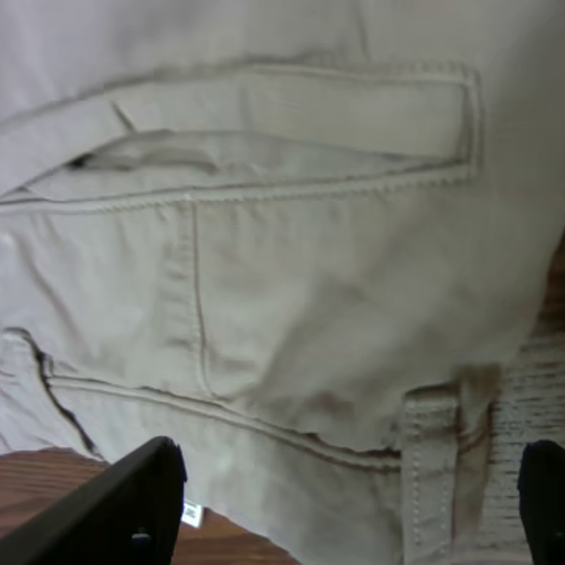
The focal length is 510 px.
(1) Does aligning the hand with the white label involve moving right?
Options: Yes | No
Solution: No
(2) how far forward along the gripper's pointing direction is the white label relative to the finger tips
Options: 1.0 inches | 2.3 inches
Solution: 2.3 inches
